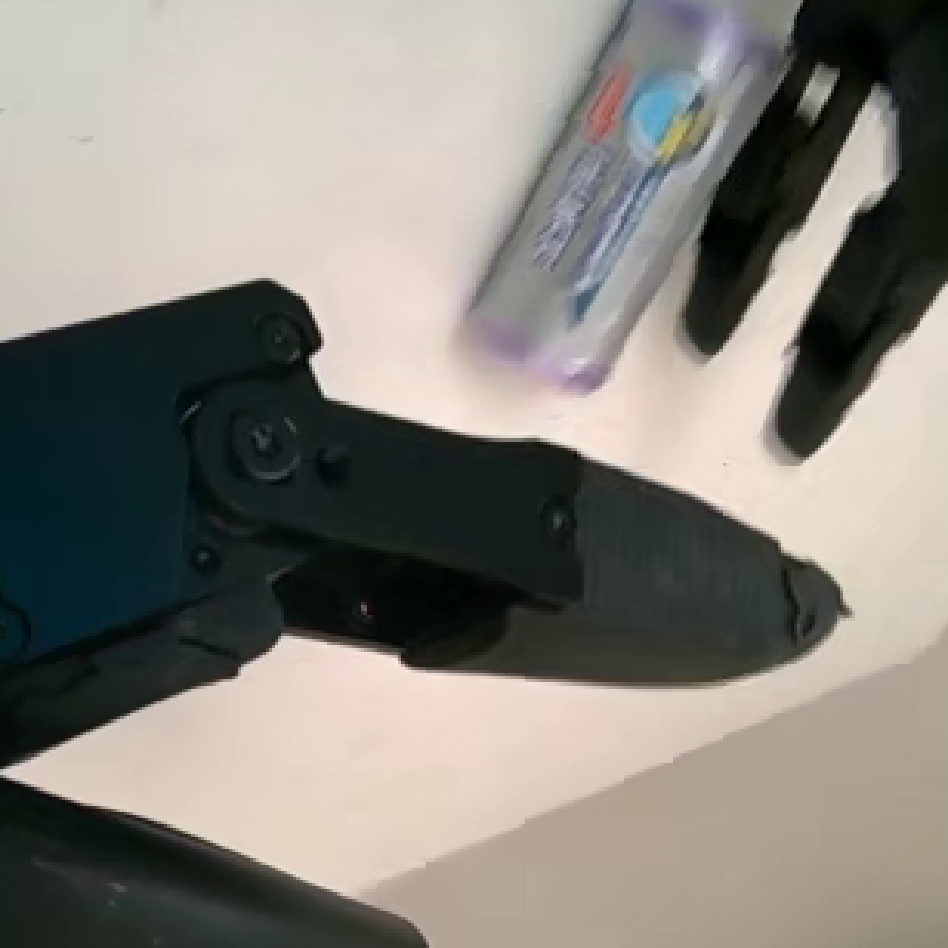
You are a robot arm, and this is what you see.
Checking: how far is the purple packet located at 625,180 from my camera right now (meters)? 0.350 meters.
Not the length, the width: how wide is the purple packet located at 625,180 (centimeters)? 4.8 centimeters.
